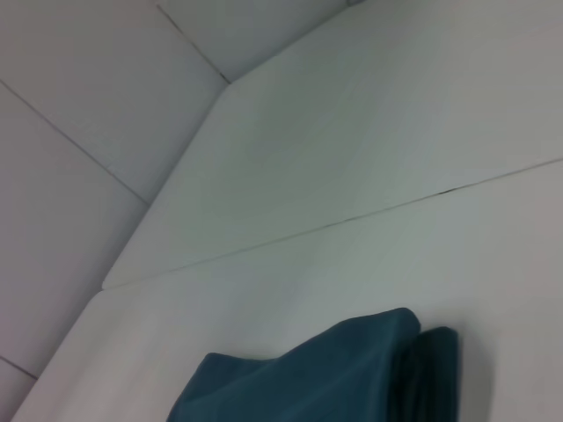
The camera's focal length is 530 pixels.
Question: Estimate how far from the lens the surface at (70, 162) is.
Answer: About 1006 millimetres

Question: Report the depth value at the blue shirt near (334, 378).
Answer: About 403 millimetres

Question: Less than 700 millimetres between the lens and the surface at (71, 69)?
Answer: No

